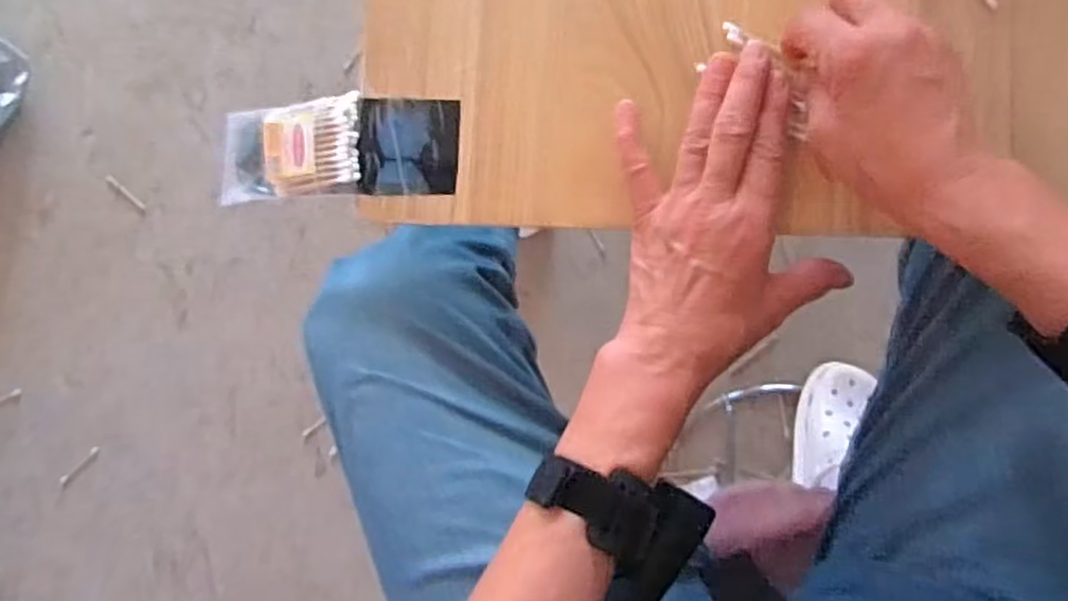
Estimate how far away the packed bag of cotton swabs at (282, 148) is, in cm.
50.1
